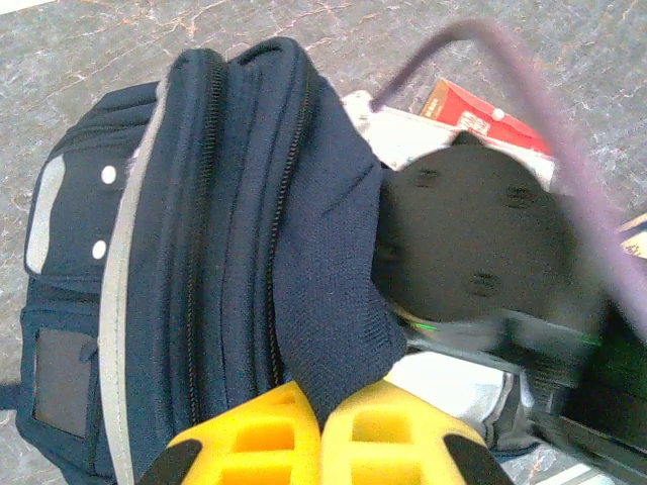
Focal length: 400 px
Input: Not the pixel distance, the real one: how far is the point at x=465, y=295 from the point at x=160, y=33? No need to be exact.
Output: approx. 50 cm
Input: Please compute the straight-line distance between the point at x=361, y=340 and the point at x=278, y=26. No need to be exact.
Output: approx. 49 cm
Input: In terms of distance from the camera, by what margin does the point at x=160, y=33 exceed the point at x=348, y=357? No need to be exact.
Output: approx. 38 cm
Input: Estimate the camera's range to the point at x=465, y=295. No need to be exact.
Output: approx. 11 cm
Input: Which one is more in the foreground, the point at x=17, y=61 or the point at x=361, y=340?
Output: the point at x=361, y=340
Input: Tell me if the point at x=386, y=332 is beyond 7 cm from the camera. True or false?
Output: true
